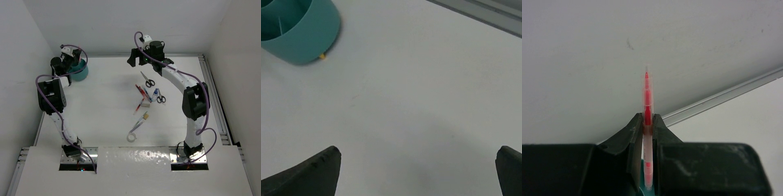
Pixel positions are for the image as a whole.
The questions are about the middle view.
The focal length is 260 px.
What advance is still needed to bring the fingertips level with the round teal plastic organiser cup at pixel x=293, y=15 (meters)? Around 0.321 m.
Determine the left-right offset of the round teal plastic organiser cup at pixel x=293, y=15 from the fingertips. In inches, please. Left: 8.1 in.
